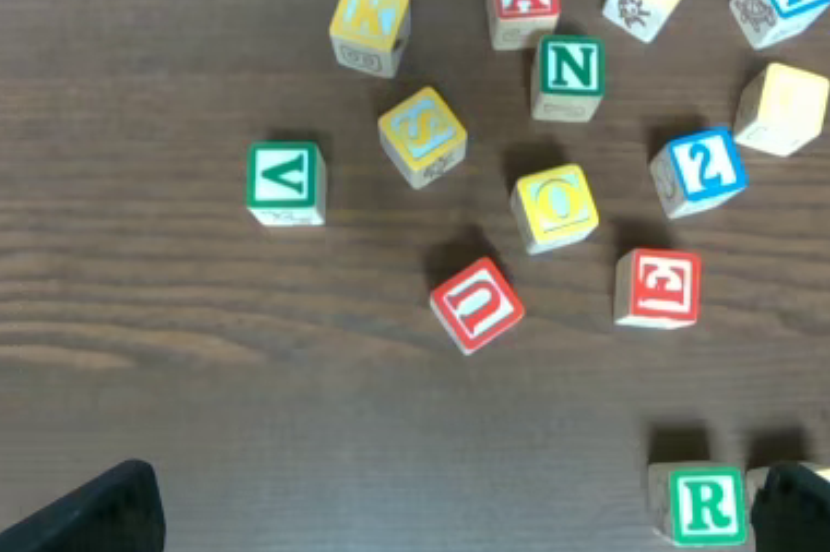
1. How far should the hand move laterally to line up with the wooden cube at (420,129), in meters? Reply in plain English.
Compared with the fingertips, the wooden cube at (420,129) sits off to the side by 0.014 meters left.
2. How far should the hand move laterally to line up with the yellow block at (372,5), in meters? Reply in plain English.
Compared with the fingertips, the yellow block at (372,5) sits off to the side by 0.037 meters left.
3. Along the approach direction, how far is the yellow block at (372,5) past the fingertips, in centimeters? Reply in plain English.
To be level with the yellow block at (372,5), the gripper must still advance 27.2 centimeters.
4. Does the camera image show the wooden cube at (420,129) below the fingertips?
No.
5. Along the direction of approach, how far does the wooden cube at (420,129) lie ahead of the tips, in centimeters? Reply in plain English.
Projected onto the approach axis, the distance from the fingertips to the wooden cube at (420,129) comes to 23.6 centimeters.
